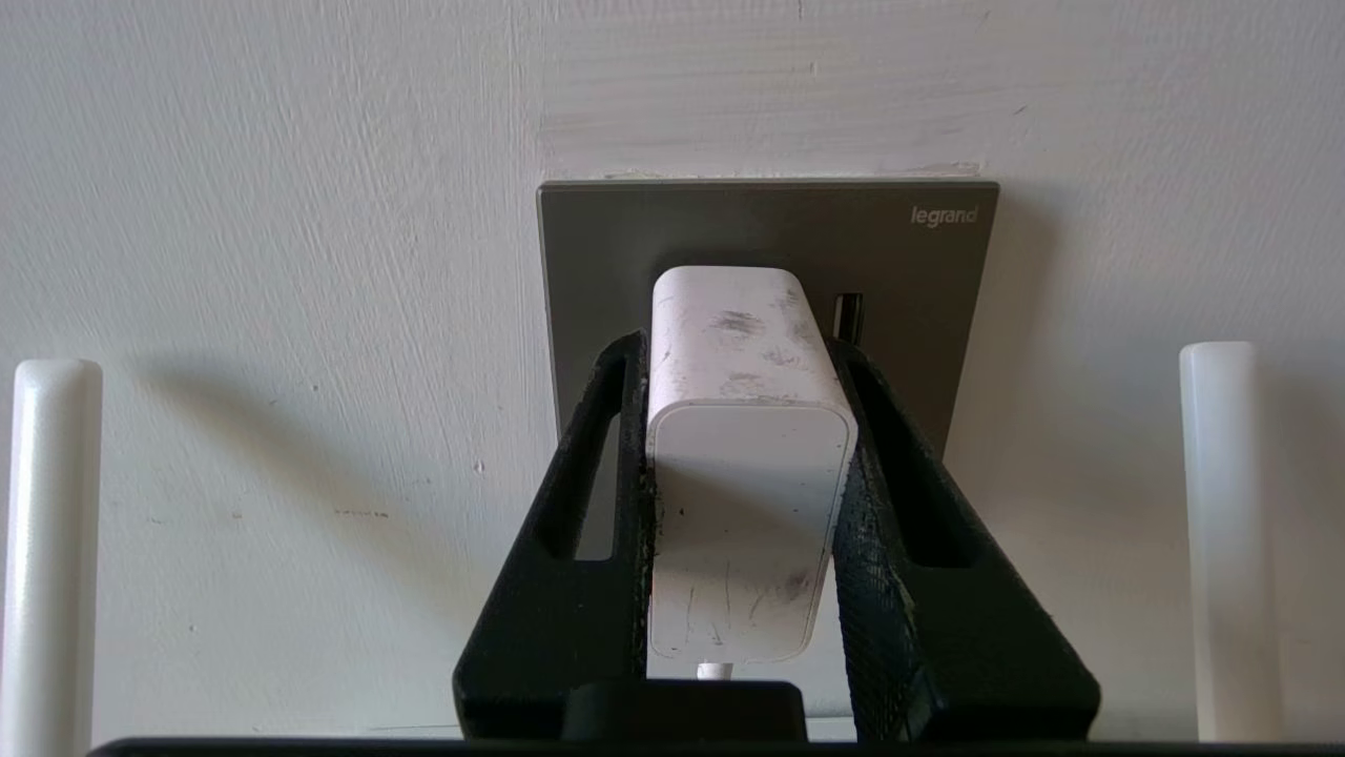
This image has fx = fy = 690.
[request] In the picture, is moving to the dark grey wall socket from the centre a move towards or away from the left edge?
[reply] away from
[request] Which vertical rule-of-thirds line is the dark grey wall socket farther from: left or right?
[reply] left
